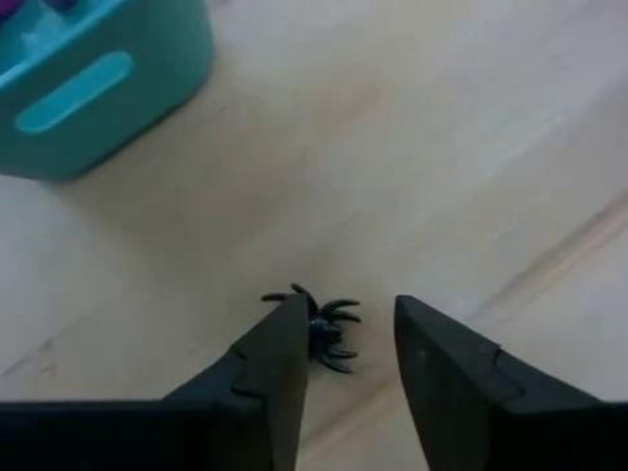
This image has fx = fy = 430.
Which way across the photo must the teal tray located at [24, 106] be dragged so that it reaches the black spider located at [326, 332]? Select right or left.
(A) left
(B) right
B
Does the black spider located at [326, 332] need to move down or up in the image so that it reaches the teal tray located at [24, 106]?
(A) down
(B) up
B
